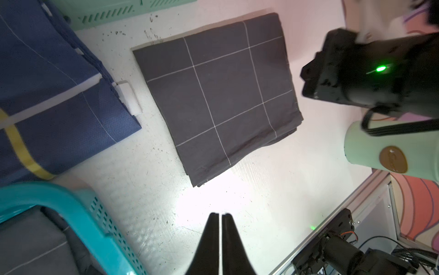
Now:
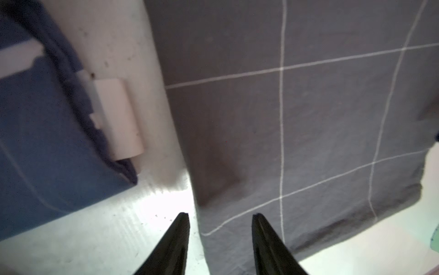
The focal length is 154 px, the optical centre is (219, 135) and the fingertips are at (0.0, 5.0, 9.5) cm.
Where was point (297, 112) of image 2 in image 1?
[207, 83]
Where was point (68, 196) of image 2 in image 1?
[119, 130]
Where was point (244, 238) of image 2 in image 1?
[201, 149]
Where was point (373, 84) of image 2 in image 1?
[241, 65]
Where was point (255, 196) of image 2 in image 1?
[200, 126]
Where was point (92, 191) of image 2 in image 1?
[128, 128]
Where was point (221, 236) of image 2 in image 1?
[187, 147]
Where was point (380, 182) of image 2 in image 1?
[273, 113]
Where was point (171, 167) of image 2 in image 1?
[156, 120]
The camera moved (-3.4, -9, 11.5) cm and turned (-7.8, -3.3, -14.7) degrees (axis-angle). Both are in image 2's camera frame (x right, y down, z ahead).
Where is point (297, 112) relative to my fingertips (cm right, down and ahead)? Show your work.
Same point in image 1: (207, 83)
Lens distortion: small
Without the rotation = (207, 83) rotated by (7.8, 3.3, 14.7) degrees = (233, 58)
Disparity in x = 233 - 297 = -64 px
Pixels from centre = 233 - 219 = 14 px
Depth = (focal length × move right - pixels from centre × move ahead) / disparity = (154 × (-3.4) - 14 × 11.5) / (-64) = (-523.6 - 161) / (-64) = -684.6 / (-64) = 10.7 cm
Right of the camera = (x - centre x) × depth / focal length = (297 - 219) × 10.7 / 154 = 5.4 cm
Down from the camera = (y - centre y) × depth / focal length = (112 - 135) × 10.7 / 154 = -1.6 cm
Offset = (right, down, depth) - fingertips = (5.4, -1.6, 10.7) - (0.0, 5.0, 9.5) = (5.4, -6.6, 1.2) cm
Would the fingertips close on that exact spot? no
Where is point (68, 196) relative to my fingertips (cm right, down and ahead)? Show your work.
Same point in image 1: (119, 130)
Lens distortion: small
Without the rotation = (119, 130) rotated by (7.8, 3.3, 14.7) degrees = (136, 86)
Disparity in y = 86 - 196 = -110 px
Pixels from centre = 86 - 135 = -49 px
Depth = (focal length × move down - pixels from centre × move ahead) / disparity = (154 × (-9) - (-49) × 11.5) / (-110) = (-1386 - (-563.5)) / (-110) = -822.5 / (-110) = 7.5 cm
Right of the camera ≈ -7.4 cm
Down from the camera ≈ 2.8 cm
Offset = (right, down, depth) - fingertips = (-7.4, 2.8, 7.5) - (0.0, 5.0, 9.5) = (-7.4, -2.2, -2.0) cm
Would the fingertips close on that exact spot? no
